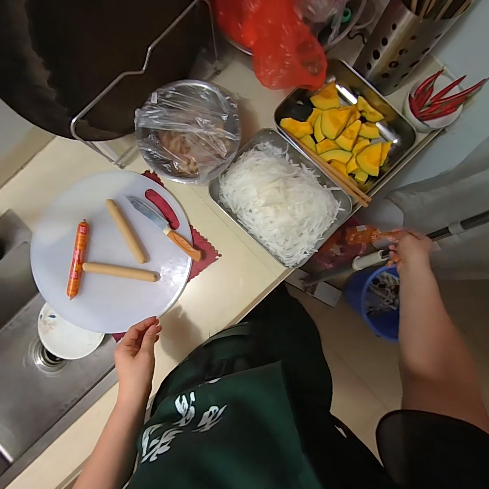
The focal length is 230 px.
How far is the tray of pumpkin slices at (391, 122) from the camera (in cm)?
49.6
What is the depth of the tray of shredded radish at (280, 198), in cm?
47.6
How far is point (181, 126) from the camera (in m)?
0.432
